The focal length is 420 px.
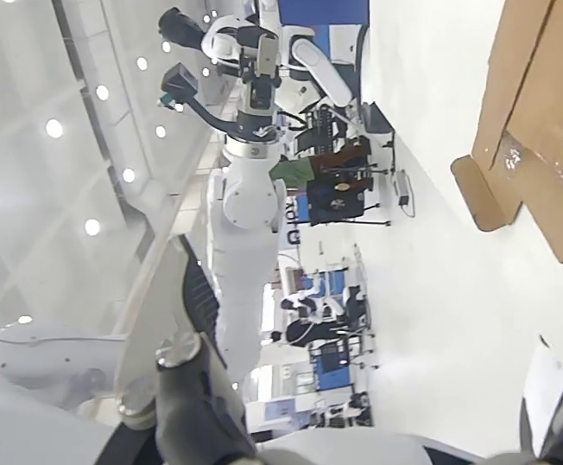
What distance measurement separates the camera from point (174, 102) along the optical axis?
0.580m

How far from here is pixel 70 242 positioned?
5.678 meters

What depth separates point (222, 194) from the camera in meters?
0.661

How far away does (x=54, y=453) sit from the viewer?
0.467 meters

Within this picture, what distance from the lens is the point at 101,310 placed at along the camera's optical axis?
600.3 centimetres

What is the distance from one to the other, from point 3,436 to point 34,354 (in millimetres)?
184

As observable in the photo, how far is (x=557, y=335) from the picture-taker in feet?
0.691

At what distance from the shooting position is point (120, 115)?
6508mm

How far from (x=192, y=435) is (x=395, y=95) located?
0.528m

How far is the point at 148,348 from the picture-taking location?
98 millimetres

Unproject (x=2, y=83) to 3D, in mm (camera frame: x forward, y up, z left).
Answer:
(4953, 1597, 2939)

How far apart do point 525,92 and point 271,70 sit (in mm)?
407

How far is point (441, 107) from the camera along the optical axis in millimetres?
359

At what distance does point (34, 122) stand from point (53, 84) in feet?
1.982

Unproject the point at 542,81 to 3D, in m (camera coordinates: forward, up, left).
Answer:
(0.172, 0.073, -0.125)

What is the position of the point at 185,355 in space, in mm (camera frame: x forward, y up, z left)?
(88, -24, 18)

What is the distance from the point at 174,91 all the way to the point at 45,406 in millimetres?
398
